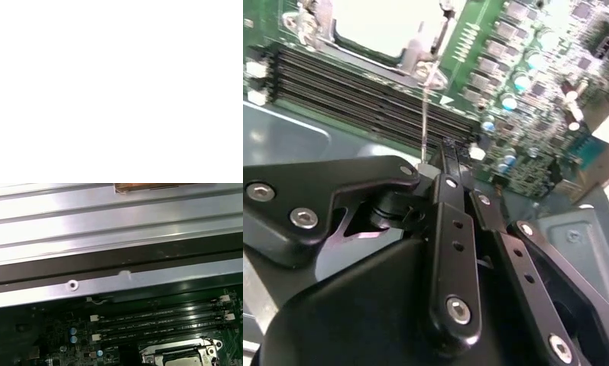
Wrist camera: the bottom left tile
> How far is the cpu @ (187,364) from the spot at pixel (195,193)? (in millimeters) A rough figure will do. Just the number.
236
> In this picture, how far from the camera is the cpu @ (187,364)? (in millimeters) A rough figure will do. Just the number.
207
> Depth comparison between the spot at pixel (195,193) and the spot at pixel (12,289): which is farther?
spot at pixel (195,193)
> Say which is nearer to the lens: the spot at pixel (45,272) or the spot at pixel (121,238).
spot at pixel (45,272)
> Compute the depth of the spot at pixel (68,190) in camera coordinates. (in millimeters) A rough figure will do. Just the number.
288
> Estimate how far the spot at pixel (121,238) lies from the spot at pixel (12,289) in the physical scene. (in millimeters) A rough figure will do. Just the number.
203
> Depth reading at the spot at pixel (70,224)? (in millimeters) A rough figure will do. Just the number.
274
